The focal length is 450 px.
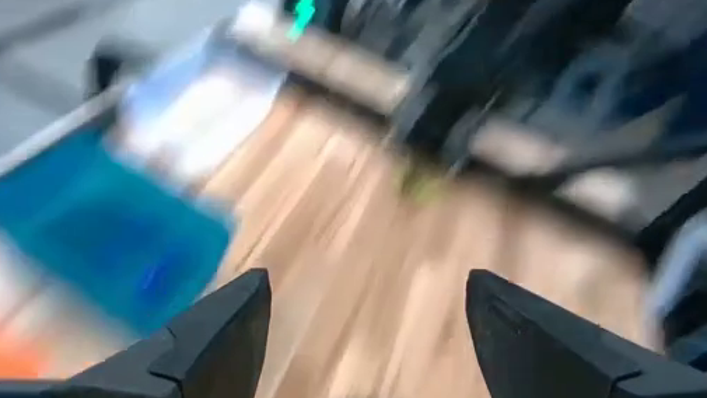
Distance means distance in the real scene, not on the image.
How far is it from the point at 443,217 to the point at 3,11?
2.440 m

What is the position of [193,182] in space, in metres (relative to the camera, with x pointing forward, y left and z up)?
(0.521, 0.186, 0.019)

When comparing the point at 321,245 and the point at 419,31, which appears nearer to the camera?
the point at 321,245

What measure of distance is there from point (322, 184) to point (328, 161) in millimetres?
47

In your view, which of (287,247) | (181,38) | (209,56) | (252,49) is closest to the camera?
(287,247)

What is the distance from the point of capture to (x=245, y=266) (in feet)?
1.522

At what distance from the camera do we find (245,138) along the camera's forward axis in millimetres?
596

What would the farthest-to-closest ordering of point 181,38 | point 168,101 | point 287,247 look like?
point 181,38
point 168,101
point 287,247

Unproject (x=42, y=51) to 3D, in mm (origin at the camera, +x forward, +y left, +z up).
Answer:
(1940, 1371, 652)

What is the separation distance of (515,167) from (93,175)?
594 millimetres

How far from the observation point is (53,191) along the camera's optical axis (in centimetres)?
41.1

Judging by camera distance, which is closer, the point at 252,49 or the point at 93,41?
the point at 252,49

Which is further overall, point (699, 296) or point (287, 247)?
point (699, 296)

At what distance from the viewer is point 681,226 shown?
25.24 inches

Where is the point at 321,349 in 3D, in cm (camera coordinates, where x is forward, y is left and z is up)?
(42.6, 3.1, -14.3)

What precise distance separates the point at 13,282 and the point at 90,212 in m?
0.096

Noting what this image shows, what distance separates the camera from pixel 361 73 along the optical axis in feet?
2.679

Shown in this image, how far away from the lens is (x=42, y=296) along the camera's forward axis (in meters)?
0.372

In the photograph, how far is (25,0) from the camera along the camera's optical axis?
7.128ft

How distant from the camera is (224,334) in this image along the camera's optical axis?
7.0cm

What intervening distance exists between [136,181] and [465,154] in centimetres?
46.4

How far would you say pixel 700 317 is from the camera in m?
0.699

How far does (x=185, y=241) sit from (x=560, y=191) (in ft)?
1.908
